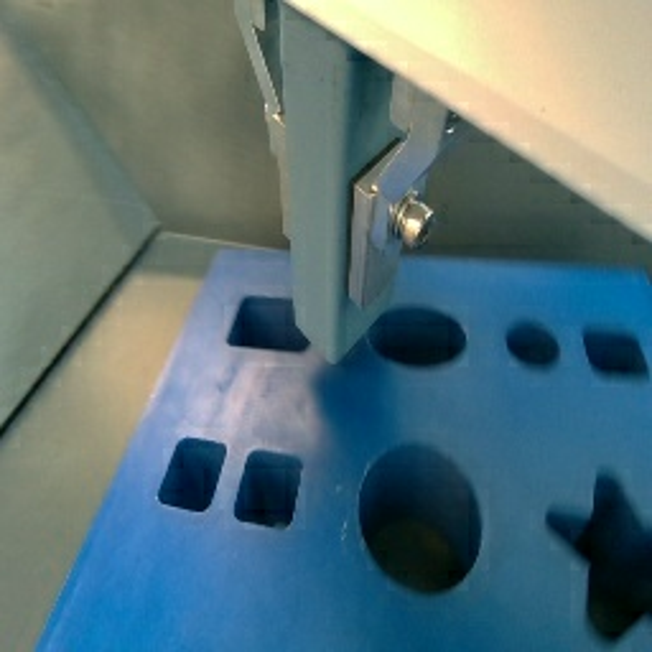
Is the spot at (385, 441) at less than 30 centimeters from the camera? -> yes
How much distance separates the camera from the board @ (296, 434)? -> 16.5 centimeters
In this image, which is closer: the spot at (82, 177) or the block @ (319, 179)? -> the block @ (319, 179)
Distance from camera to the spot at (138, 42) minus distance to the spot at (472, 31): what is it? -> 22.9 centimeters
Which object, the spot at (480, 29) or the spot at (189, 133), has more distance to the camera? -> the spot at (189, 133)
What is the Euclidean distance between the board @ (296, 434) and the block @ (319, 179)? -> 8.2 centimeters
